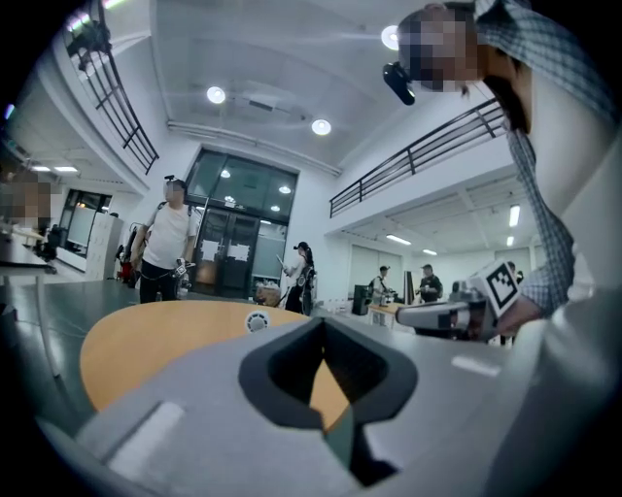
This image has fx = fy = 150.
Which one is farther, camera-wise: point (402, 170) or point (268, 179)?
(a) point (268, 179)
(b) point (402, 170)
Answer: a
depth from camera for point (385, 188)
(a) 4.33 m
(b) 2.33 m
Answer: b
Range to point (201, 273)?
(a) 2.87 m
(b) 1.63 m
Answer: a
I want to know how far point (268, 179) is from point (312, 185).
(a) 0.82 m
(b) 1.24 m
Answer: b
